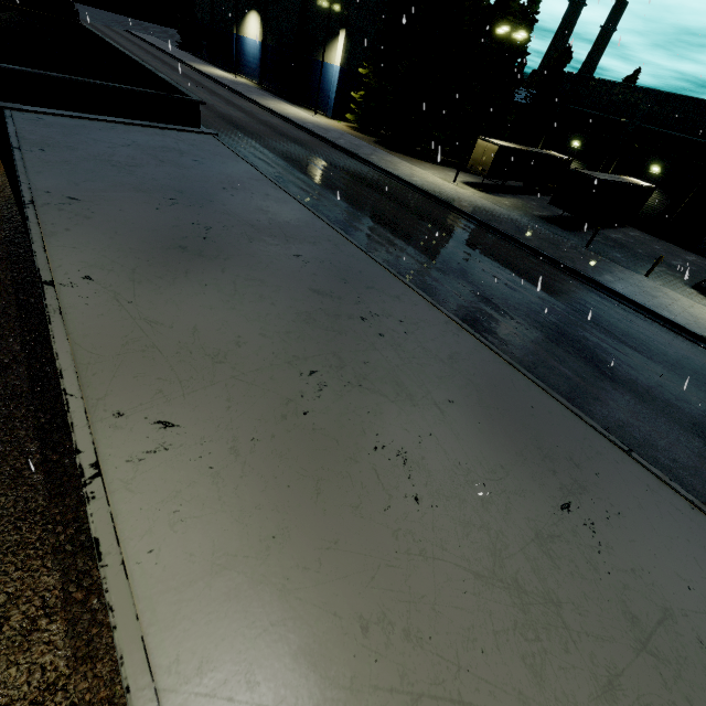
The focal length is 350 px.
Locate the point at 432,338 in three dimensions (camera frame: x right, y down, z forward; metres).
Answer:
(0.56, -0.10, 2.49)

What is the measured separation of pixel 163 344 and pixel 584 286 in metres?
20.5

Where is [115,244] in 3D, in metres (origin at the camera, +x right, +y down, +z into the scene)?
(-1.65, -0.76, 2.46)

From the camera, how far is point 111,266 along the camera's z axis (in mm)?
2248

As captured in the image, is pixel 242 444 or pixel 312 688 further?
pixel 242 444

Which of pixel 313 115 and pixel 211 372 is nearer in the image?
pixel 211 372

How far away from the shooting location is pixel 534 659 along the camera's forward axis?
1145mm

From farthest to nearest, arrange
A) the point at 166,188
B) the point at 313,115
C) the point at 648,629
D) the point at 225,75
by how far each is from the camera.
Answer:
1. the point at 225,75
2. the point at 313,115
3. the point at 166,188
4. the point at 648,629

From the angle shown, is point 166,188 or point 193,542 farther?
point 166,188

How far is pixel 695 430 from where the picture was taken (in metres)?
10.1

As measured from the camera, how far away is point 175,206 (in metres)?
3.16

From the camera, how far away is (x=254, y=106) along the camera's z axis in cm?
3788

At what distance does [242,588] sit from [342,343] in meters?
1.38

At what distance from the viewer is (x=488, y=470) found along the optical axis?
169cm

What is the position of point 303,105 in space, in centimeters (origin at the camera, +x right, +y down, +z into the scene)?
(-655, -3306, 4712)

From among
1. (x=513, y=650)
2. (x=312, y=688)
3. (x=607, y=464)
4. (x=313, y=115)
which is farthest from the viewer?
(x=313, y=115)

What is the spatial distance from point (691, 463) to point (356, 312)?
11134 mm

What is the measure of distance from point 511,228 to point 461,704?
81.1ft

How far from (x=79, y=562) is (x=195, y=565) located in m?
4.79

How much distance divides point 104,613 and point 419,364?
4787 millimetres

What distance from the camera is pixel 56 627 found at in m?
3.94

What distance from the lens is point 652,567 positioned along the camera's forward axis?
59.1 inches

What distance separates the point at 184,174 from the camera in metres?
3.85
